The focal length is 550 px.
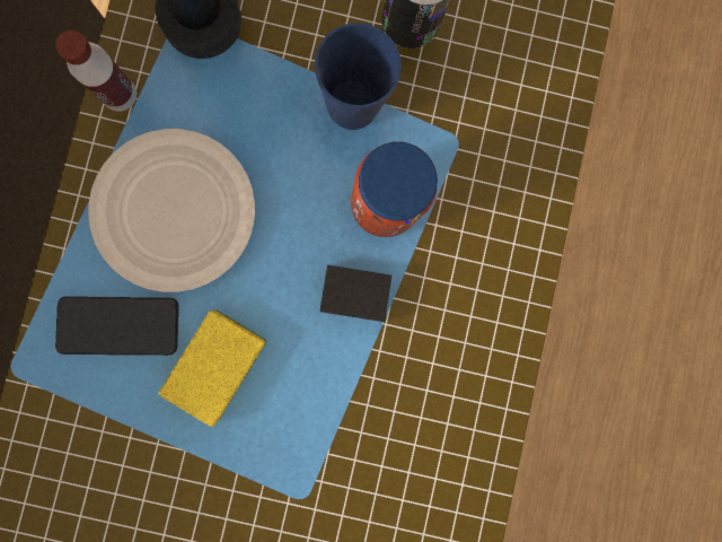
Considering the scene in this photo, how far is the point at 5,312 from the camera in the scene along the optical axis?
1107mm

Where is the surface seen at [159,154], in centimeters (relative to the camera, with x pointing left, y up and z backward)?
(24.4, 14.2, -65.6)

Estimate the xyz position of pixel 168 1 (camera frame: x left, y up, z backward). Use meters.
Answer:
(0.211, 0.295, -0.593)

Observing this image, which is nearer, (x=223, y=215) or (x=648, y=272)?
(x=223, y=215)

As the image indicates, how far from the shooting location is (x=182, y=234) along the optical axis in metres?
0.657

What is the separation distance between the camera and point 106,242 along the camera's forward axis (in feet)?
2.101

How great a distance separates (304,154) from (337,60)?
0.118m

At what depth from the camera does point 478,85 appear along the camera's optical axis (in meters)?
0.698

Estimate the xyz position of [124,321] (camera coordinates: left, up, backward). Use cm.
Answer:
(28.2, -6.0, -64.2)

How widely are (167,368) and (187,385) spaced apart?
0.149 feet

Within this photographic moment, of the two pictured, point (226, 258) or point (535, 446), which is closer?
point (226, 258)

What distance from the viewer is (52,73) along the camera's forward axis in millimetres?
1080

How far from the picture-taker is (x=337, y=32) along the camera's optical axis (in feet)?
1.889

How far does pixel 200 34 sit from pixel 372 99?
0.721ft

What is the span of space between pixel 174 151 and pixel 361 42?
257 millimetres

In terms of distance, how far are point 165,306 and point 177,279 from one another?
0.119 feet

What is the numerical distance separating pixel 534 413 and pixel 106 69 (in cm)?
124.9

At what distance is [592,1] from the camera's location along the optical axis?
0.715 metres

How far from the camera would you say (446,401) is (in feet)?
2.199

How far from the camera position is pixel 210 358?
62.6cm

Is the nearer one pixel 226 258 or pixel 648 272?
pixel 226 258
